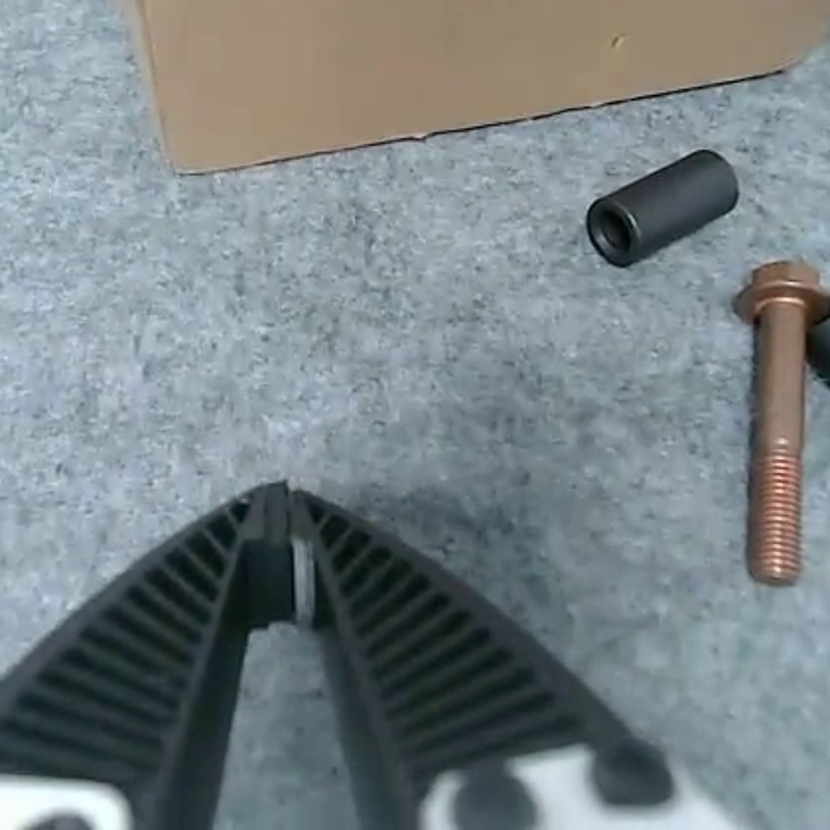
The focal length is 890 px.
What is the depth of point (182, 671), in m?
0.093
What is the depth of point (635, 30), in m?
0.211
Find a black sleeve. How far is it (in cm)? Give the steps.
Location: (661, 204)
Opposite edges: (591, 243), (734, 172)
Size in pixels = sqrt((734 - 591)^2 + (243 - 172)^2) = 160 px
Physical size ≈ 3.6 cm
Depth = focal length * physical size / size in pixels = 890 * 3.6 / 160 = 20.0 cm
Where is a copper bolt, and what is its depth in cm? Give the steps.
Location: (779, 426)
Opposite edges: (785, 261), (785, 584)
Size in pixels = 584 - 261 = 323 px
Physical size ≈ 6.8 cm
Depth = focal length * physical size / size in pixels = 890 * 6.8 / 323 = 18.7 cm
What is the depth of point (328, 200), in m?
0.215
